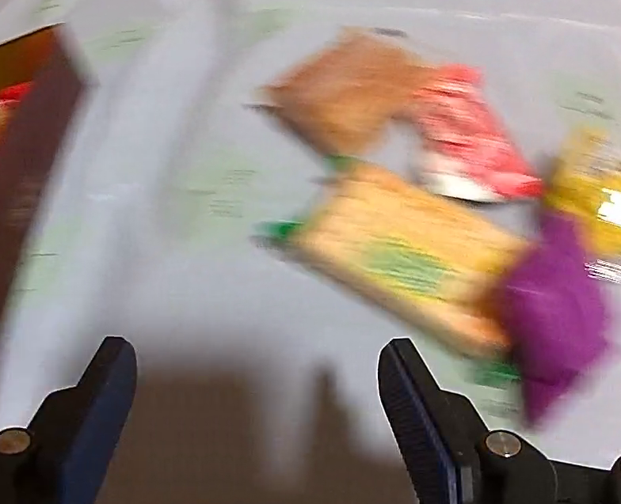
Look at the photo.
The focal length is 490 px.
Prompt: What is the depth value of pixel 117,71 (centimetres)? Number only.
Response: 30.5

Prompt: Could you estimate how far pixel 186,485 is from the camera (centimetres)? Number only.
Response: 15.6

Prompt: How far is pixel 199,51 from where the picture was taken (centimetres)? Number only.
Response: 30.5

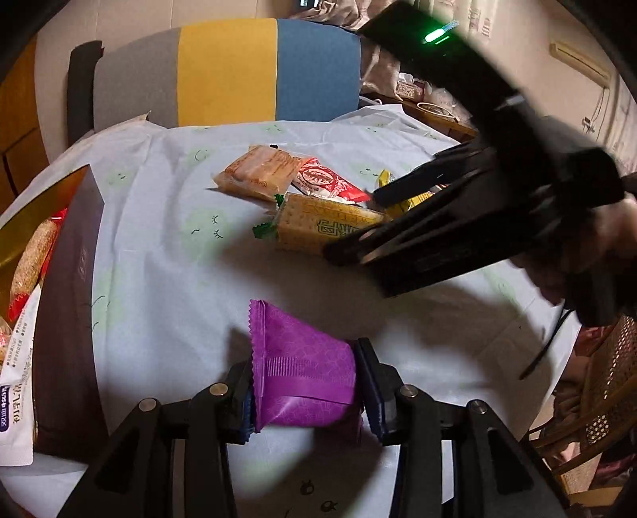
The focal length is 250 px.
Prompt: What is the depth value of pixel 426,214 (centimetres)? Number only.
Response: 9.0

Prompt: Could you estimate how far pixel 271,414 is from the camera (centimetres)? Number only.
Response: 7.6

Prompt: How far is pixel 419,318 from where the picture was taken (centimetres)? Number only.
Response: 14.9

